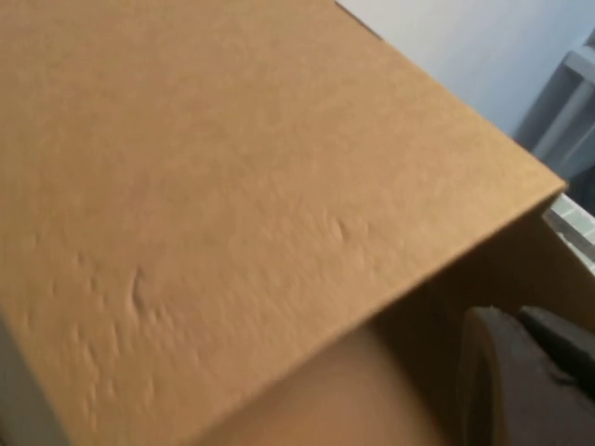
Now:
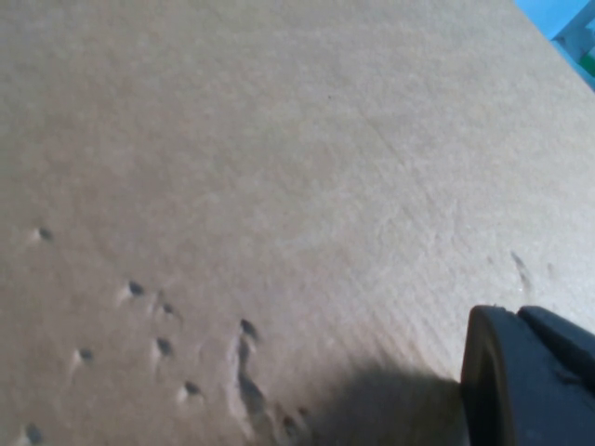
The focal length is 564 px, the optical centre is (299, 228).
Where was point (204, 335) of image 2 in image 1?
[131, 278]
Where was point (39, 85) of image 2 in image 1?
[52, 175]
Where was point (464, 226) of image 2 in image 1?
[312, 212]
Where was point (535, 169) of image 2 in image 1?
[382, 170]
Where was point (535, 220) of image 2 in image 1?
[372, 202]
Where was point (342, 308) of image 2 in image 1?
[215, 261]
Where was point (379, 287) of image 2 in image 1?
[241, 249]
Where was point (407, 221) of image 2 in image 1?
[269, 213]
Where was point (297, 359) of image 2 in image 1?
[182, 285]
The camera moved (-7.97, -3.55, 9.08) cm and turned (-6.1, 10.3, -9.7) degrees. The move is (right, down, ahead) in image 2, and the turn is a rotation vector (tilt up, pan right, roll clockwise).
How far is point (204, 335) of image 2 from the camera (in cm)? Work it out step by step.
In image 1: (131, 278)
Lens distortion: small
Corrected for the turn = (131, 278) rotated by (6.1, -10.3, 9.7) degrees = (12, 179)
Parallax in x = 12 - 204 = -192 px
Pixels from centre = 12 - 299 = -287 px
Depth = (focal length * move right - pixels from centre * move ahead) / parallax = (564 * (-7.97) - (-287) * 9.08) / (-192) = (-4495.08 - (-2605.96)) / (-192) = -1889.12 / (-192) = 9.8 cm
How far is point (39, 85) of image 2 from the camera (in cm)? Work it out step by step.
In image 1: (52, 175)
Lens distortion: small
Corrected for the turn = (52, 175) rotated by (6.1, -10.3, 9.7) degrees = (-67, 49)
Parallax in x = -67 - 39 = -106 px
Pixels from centre = -67 - 299 = -366 px
Depth = (focal length * move right - pixels from centre * move ahead) / parallax = (564 * (-7.97) - (-366) * 9.08) / (-106) = (-4495.08 - (-3323.28)) / (-106) = -1171.8 / (-106) = 11.1 cm
